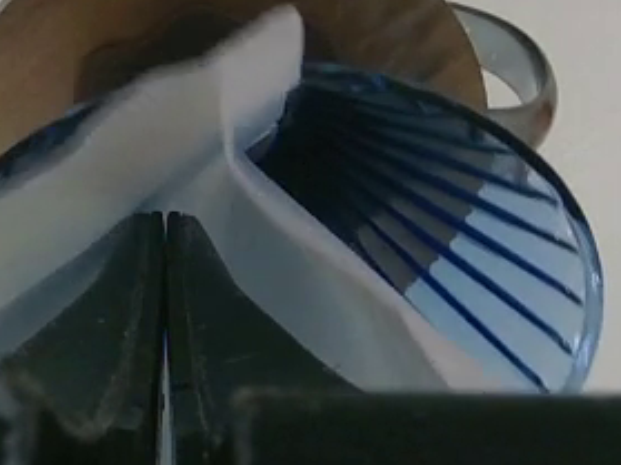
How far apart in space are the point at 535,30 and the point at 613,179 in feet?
0.228

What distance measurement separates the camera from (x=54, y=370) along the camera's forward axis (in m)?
0.081

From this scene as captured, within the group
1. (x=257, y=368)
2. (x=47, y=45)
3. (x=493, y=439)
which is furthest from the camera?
(x=47, y=45)

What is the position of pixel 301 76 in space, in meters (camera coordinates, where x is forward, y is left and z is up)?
(0.140, 0.002, 0.025)

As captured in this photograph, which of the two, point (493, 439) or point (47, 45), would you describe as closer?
point (493, 439)

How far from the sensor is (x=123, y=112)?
12.5cm

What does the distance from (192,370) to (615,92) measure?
0.816ft

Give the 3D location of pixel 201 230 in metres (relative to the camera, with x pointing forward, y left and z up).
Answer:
(0.131, 0.017, 0.000)

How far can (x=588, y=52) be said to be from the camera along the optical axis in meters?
0.287

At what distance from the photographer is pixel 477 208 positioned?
0.498 feet

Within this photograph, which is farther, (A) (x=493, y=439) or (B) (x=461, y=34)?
(B) (x=461, y=34)

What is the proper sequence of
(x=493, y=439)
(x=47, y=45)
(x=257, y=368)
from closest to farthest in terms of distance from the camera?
(x=493, y=439)
(x=257, y=368)
(x=47, y=45)

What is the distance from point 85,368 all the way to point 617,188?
0.274m

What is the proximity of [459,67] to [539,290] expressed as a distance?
4.0cm

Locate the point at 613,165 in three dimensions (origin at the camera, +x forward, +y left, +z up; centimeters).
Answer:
(31.7, -10.2, 2.4)

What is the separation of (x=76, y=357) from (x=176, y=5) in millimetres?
76

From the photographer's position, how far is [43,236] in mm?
126

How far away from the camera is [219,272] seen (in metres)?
0.113

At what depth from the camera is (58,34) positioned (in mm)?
144

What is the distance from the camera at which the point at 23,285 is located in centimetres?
12.6

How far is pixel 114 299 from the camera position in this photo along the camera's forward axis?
0.102 metres
